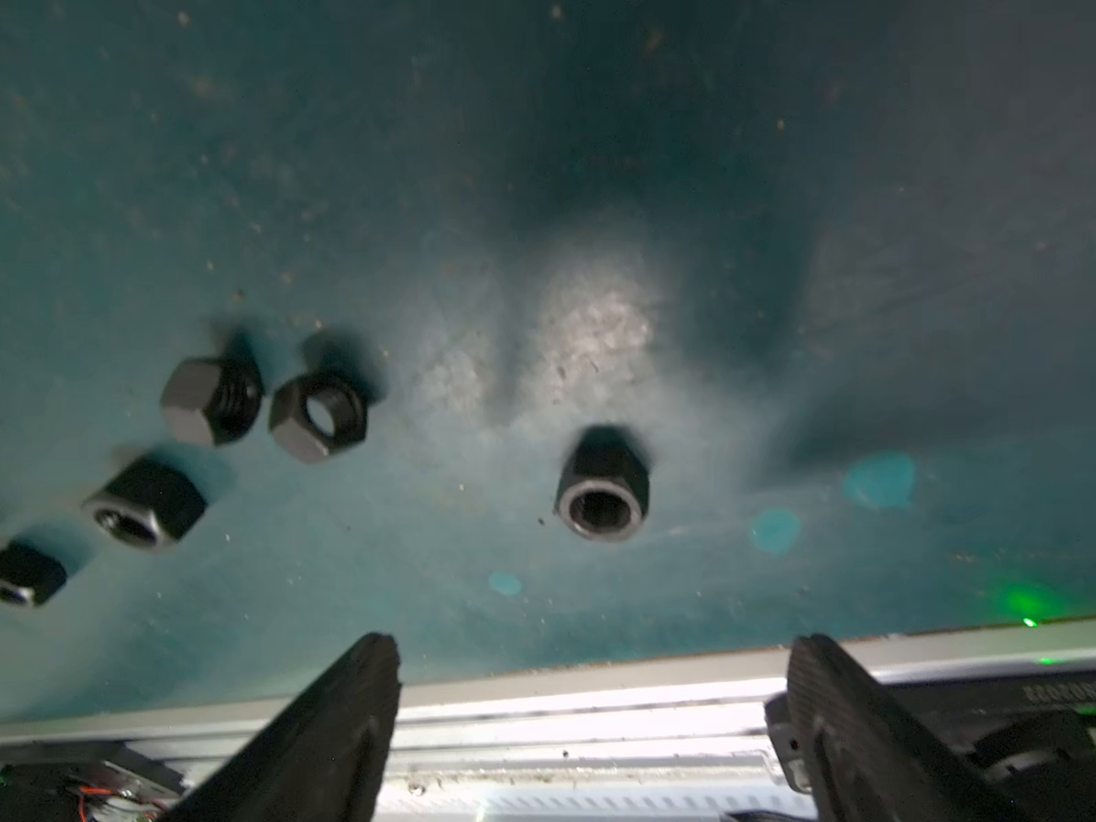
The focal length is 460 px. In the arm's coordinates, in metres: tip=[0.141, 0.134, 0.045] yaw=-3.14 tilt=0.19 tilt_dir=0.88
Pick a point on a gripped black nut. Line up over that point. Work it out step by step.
Gripped black nut: at (212, 395)
Spot straight below the gripper: (602, 518)
Gap right in the image ~ -0.084 m
Gap up in the image ~ 0.040 m
Image right, in the arm's axes = (cos(yaw), sin(yaw)) = (cos(-3.14), sin(-3.14)) = (-1.000, -0.002)
Image up, in the arm's axes = (-sin(yaw), cos(yaw)) = (0.002, -1.000)
Move = gap right * image right + gap up * image up = -0.084 * (-1.000, -0.002) + 0.040 * (0.002, -1.000) = (0.084, -0.040) m
New position = tip + move = (0.141, 0.134) + (0.084, -0.040) = (0.225, 0.094) m
Distance to move = sqrt(0.084**2 + (-0.040)**2) = 0.093 m
Lined up to begin with (within 0.02 m)? 0.093 >= 0.02, so no
